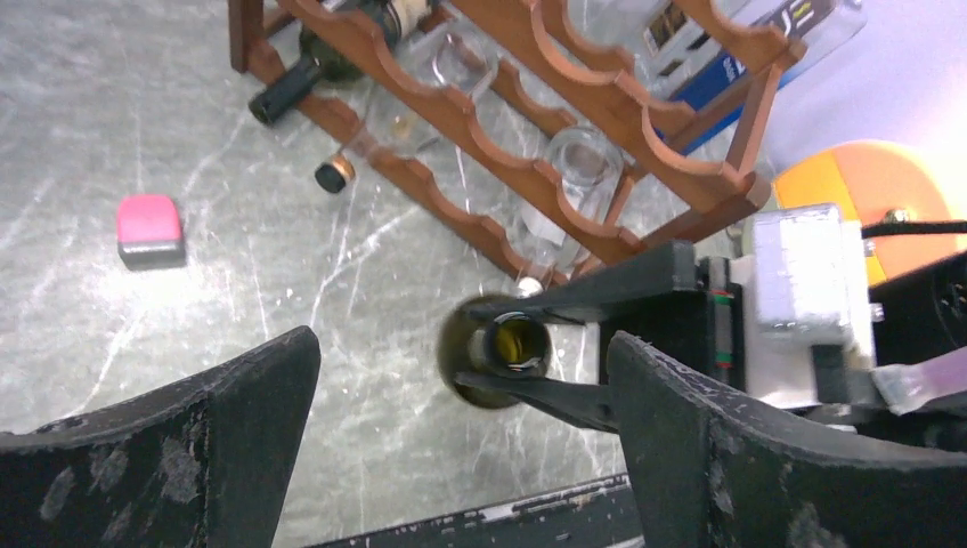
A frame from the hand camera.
Sliding the wine rack at pixel [720, 187] over to the wine bottle at pixel [324, 65] would move it in the image in this vertical direction: up.
Answer: to be horizontally centred in the photo, the wine bottle at pixel [324, 65] moves right.
For it to be horizontally centred in the picture, the wine rack at pixel [720, 187] would have to travel to the left.
